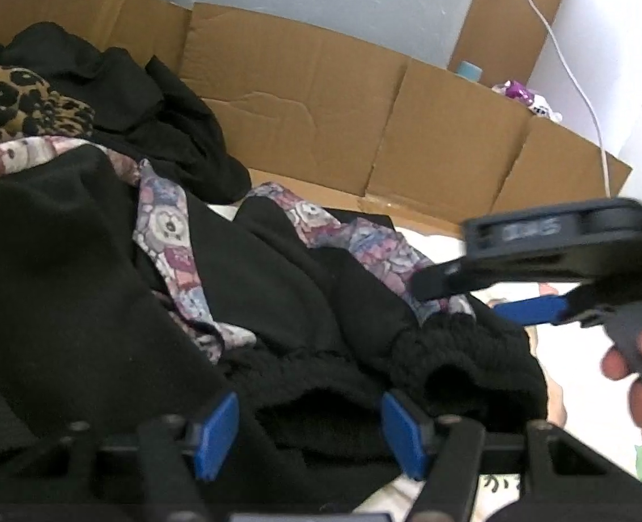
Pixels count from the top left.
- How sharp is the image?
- A little soft and grainy
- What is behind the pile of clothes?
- Brown cardboard stands up behind the clothes, like the side of an open box.
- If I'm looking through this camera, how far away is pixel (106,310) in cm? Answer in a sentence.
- Pixel (106,310) sits about 17.6 cm away.
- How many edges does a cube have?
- A cube has twelve edges.
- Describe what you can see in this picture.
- A heap of black clothing with strips of patterned fabric lies in front of brown cardboard, with a bit of leopard-print fabric at the left. Black gripper parts with blue pads reach in from the bottom and the right. Someone's fingertips show at the right edge, and a white cable hangs near the top right.
